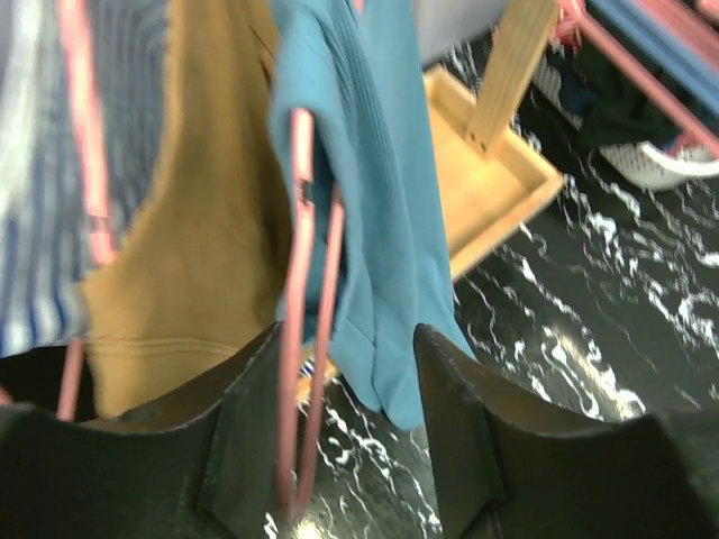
What's the range from the camera to the spot at (455, 125) in inches? Reply in plain English. From the lens, the spot at (455, 125) is about 24.3 in away.
Tell me the distance from the camera to the spot at (676, 395). (in inches) Reply in plain English. Relative to the camera, the spot at (676, 395) sits at a depth of 20.0 in.
How far from the camera would you say the spot at (69, 259) is in inches? Reply in plain English. In this image, the depth of the spot at (69, 259) is roughly 6.9 in.
does the spot at (640, 23) sit closer to the lens than the spot at (599, 117) does yes
